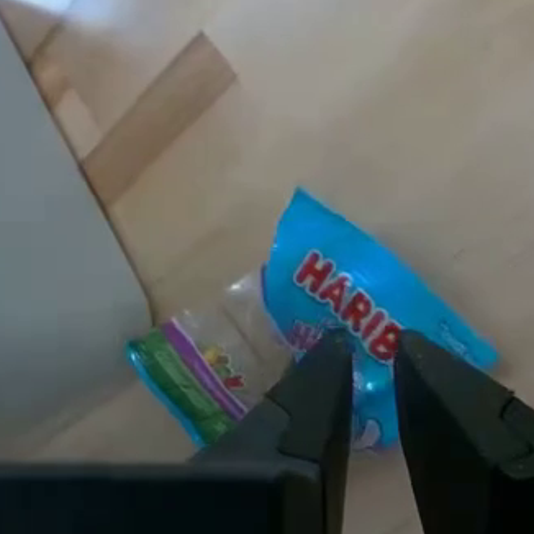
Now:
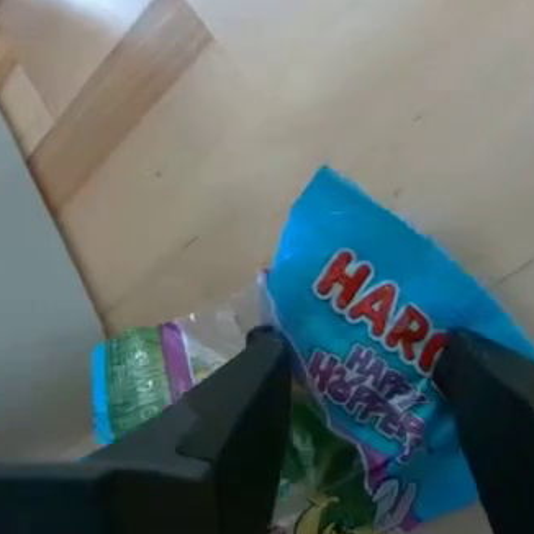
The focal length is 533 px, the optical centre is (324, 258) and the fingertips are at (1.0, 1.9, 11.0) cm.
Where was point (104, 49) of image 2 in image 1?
[145, 80]
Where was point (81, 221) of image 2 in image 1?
[126, 214]
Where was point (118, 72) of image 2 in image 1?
[158, 99]
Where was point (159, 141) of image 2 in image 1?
[192, 154]
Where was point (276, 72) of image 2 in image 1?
[287, 106]
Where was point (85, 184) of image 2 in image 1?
[131, 186]
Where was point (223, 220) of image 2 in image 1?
[241, 216]
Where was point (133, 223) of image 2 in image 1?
[170, 217]
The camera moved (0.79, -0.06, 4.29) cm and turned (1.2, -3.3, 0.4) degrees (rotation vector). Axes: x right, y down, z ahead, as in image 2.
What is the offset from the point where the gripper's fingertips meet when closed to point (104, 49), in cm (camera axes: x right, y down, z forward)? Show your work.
Match in image 1: (145, 80)
Lens distortion: small
Corrected for the turn = (145, 80) rotated by (-1.2, 3.3, -0.4) degrees = (178, 96)
Disparity in x = 178 - 104 = 74 px
Pixels from centre = 178 - 324 = -146 px
Depth = (focal length * move right - pixels from centre * move ahead) / disparity = (533 * 0.79 - (-146) * 4.29) / 74 = (421.07 - (-626.34)) / 74 = 1047.41 / 74 = 14.2 cm
Right of the camera = (x - centre x) * depth / focal length = (104 - 324) * 14.2 / 533 = -5.9 cm
Down from the camera = (y - centre y) * depth / focal length = (49 - 258) * 14.2 / 533 = -5.6 cm
From the fingertips = (right, down, depth) - fingertips = (-5.9, -5.6, 14.2) - (1.0, 1.9, 11.0) = (-6.9, -7.5, 3.2) cm
Between the fingers? no
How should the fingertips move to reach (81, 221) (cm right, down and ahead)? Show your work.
Match in image 1: (126, 214)
Lens distortion: small
Corrected for the turn = (126, 214) rotated by (-1.2, 3.3, -0.4) degrees = (160, 227)
Disparity in x = 160 - 81 = 79 px
Pixels from centre = 160 - 324 = -164 px
Depth = (focal length * move right - pixels from centre * move ahead) / disparity = (533 * 0.79 - (-164) * 4.29) / 79 = (421.07 - (-703.56)) / 79 = 1124.63 / 79 = 14.2 cm
Right of the camera = (x - centre x) * depth / focal length = (81 - 324) * 14.2 / 533 = -6.5 cm
Down from the camera = (y - centre y) * depth / focal length = (221 - 258) * 14.2 / 533 = -1.0 cm
From the fingertips = (right, down, depth) - fingertips = (-6.5, -1.0, 14.2) - (1.0, 1.9, 11.0) = (-7.5, -2.9, 3.2) cm
Between the fingers? no
